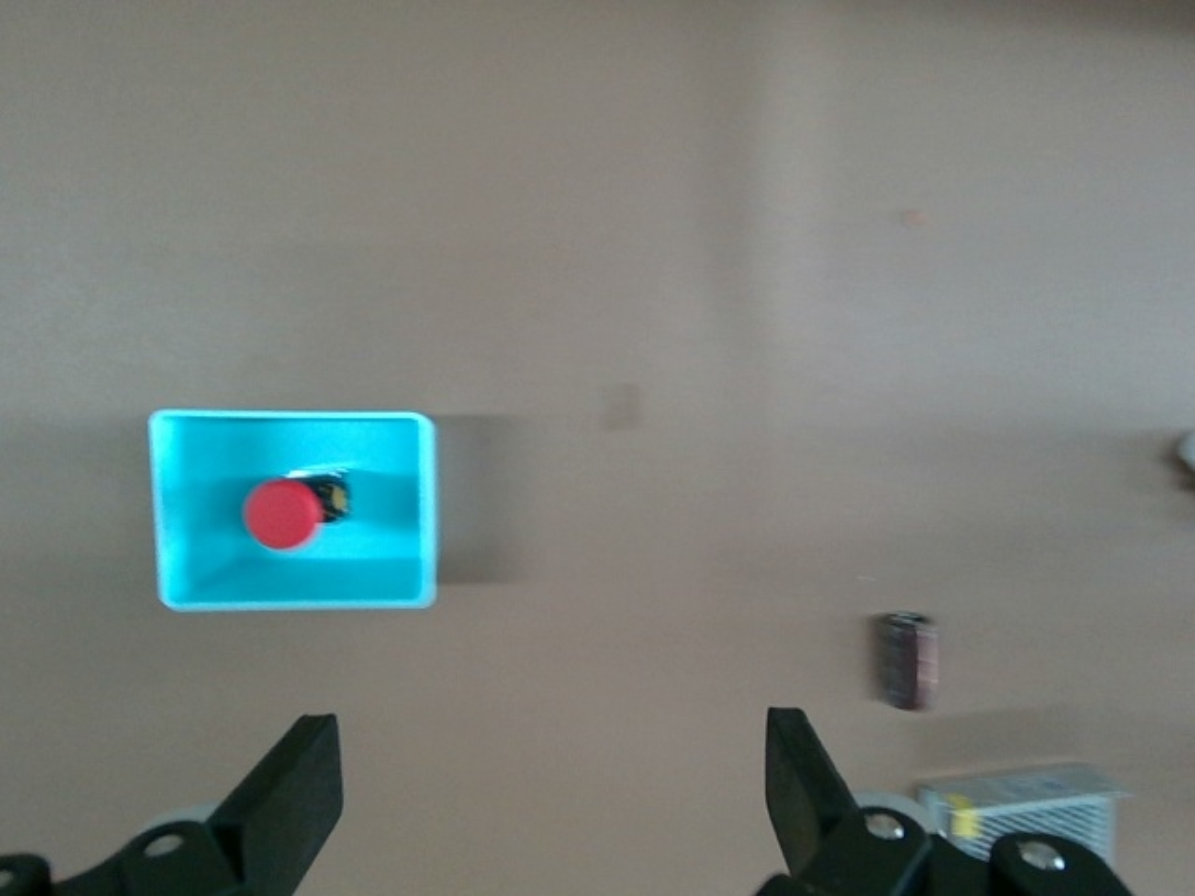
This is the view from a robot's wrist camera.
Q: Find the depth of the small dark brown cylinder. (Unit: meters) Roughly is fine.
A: about 0.49 m
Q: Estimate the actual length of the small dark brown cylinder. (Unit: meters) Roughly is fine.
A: about 0.07 m
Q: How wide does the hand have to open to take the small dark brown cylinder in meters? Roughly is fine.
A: about 0.05 m
